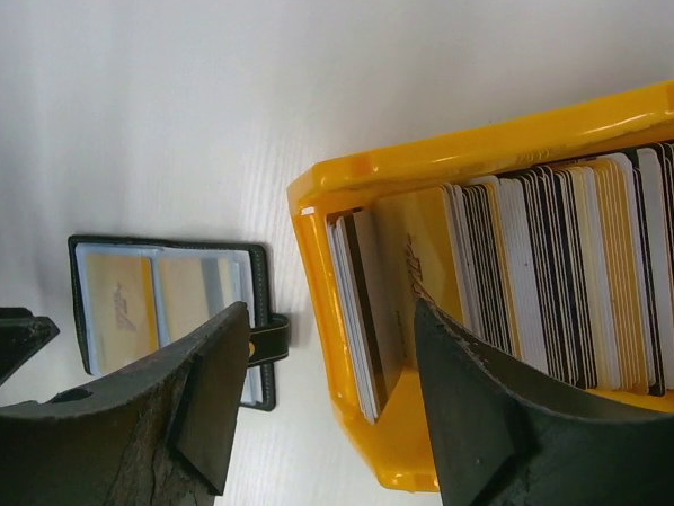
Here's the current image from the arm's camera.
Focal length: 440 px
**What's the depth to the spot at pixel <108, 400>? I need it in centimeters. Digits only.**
7.0

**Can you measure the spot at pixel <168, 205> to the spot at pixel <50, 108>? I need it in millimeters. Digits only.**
118

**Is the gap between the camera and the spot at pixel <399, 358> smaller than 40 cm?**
Yes.

